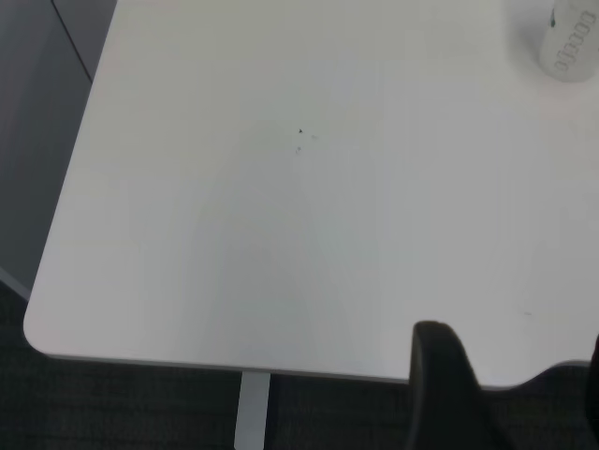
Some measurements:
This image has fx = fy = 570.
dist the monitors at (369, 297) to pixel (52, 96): Not visible.
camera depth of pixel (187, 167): 556mm.
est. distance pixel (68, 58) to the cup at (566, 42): 852mm.
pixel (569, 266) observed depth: 507mm.
